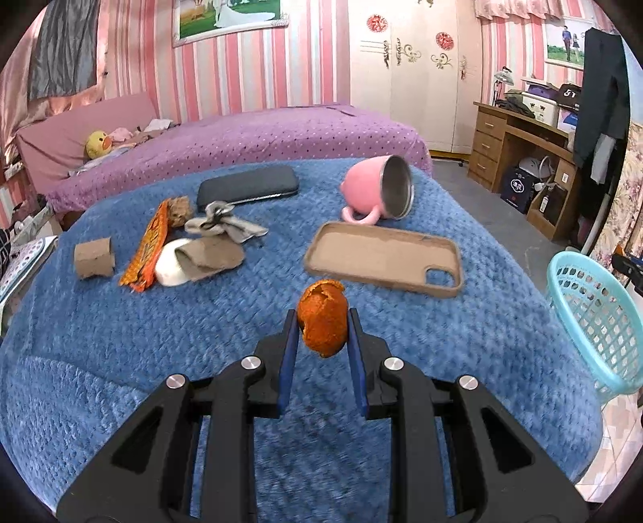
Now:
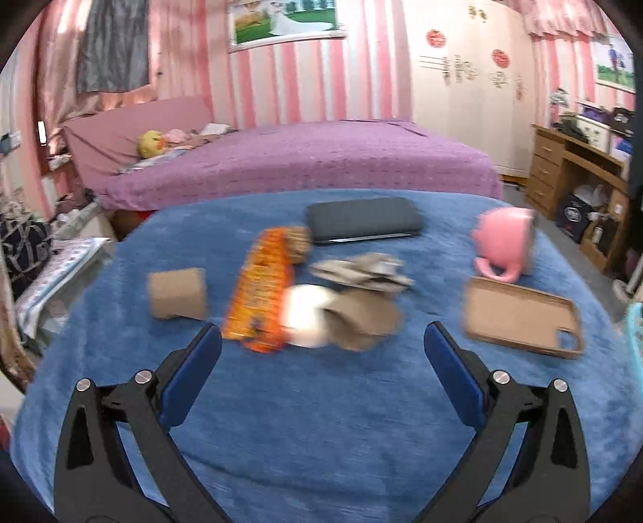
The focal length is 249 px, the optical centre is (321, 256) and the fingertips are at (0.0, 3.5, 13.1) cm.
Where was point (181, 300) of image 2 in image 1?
[95, 261]
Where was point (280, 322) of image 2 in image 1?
[155, 268]
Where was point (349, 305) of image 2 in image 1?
[196, 246]
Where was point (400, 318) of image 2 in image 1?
[241, 257]
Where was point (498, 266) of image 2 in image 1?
[361, 212]
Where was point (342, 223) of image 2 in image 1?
[222, 190]
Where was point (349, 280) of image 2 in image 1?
[199, 228]
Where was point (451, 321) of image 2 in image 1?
[294, 259]
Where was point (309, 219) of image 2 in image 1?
[199, 191]
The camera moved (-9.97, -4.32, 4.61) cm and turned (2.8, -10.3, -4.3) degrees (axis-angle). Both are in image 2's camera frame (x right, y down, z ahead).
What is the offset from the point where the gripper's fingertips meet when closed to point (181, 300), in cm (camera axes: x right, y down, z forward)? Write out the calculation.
Match in image 1: (95, 261)
Lens distortion: too large to triangulate
Depth by eye: about 20.5 cm
Right of the camera: about -13.2 cm
Down from the camera: about 4.2 cm
From the fingertips = (right, down, depth) - fingertips = (-13.2, 4.2, 20.5) - (0.0, 3.5, 13.1) = (-13.2, 0.7, 7.4) cm
Would the fingertips close on that exact spot? no
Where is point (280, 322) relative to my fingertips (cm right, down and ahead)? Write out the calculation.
Match in image 1: (155, 268)
Lens distortion: too large to triangulate
Depth by eye: about 19.5 cm
Right of the camera: about -3.3 cm
Down from the camera: about 5.4 cm
From the fingertips = (right, down, depth) - fingertips = (-3.3, 5.4, 19.5) - (0.0, 3.5, 13.1) = (-3.3, 1.9, 6.4) cm
Would the fingertips close on that exact spot? no
